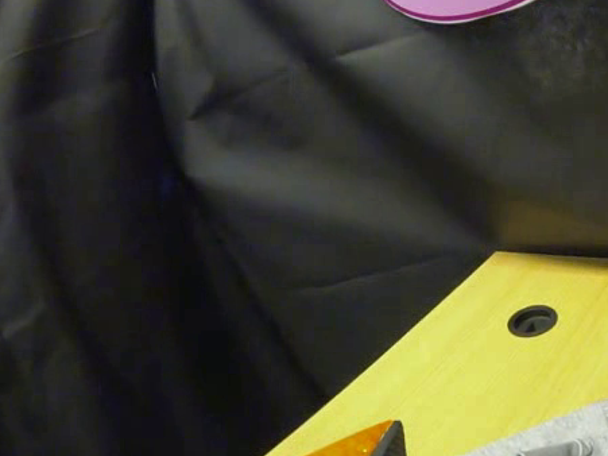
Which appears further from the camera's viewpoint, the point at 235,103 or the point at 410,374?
the point at 235,103

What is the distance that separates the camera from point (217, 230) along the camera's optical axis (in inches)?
30.77

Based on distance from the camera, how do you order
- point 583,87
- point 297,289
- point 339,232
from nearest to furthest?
1. point 583,87
2. point 339,232
3. point 297,289

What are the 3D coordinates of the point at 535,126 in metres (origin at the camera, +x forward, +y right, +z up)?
(0.374, 0.221, 0.120)

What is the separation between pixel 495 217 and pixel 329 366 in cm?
47.3

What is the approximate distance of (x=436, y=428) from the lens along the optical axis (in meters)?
0.33

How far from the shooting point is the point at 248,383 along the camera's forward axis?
2.689ft

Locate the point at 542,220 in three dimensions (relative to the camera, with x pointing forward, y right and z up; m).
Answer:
(0.430, 0.264, 0.011)

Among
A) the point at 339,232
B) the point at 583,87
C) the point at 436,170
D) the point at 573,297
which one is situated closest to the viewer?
the point at 583,87

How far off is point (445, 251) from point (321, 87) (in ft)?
0.97

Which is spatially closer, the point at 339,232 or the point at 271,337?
the point at 339,232

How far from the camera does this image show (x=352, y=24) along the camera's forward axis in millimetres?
469

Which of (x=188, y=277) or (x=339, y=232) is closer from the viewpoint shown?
(x=339, y=232)

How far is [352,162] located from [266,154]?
0.503ft

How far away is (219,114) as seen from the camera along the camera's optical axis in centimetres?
68.9

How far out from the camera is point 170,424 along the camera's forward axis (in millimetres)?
708

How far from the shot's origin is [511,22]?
0.33m

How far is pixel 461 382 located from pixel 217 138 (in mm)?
559

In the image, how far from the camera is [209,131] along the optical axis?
2.351ft

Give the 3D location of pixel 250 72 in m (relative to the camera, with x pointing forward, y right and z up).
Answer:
(0.610, -0.100, 0.251)

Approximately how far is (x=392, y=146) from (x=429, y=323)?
25.0 centimetres

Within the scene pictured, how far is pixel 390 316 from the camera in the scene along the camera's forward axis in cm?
64.5

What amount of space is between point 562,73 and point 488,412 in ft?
1.17
